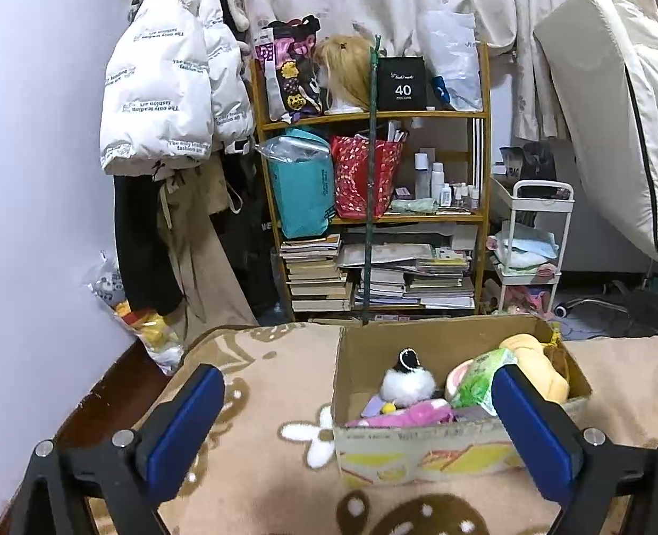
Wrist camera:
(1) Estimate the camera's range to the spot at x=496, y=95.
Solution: Maybe 38.5 in.
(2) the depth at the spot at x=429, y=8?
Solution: Roughly 30.5 in from the viewpoint.
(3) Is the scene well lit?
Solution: Yes, the room is brightly and fairly evenly lit.
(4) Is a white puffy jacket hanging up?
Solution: Yes, a white puffy jacket hangs on the left.
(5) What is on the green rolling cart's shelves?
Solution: The cart is white; it holds folded cloths and a dark bag.
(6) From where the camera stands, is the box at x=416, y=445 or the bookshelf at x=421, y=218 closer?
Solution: The box is the nearer one.
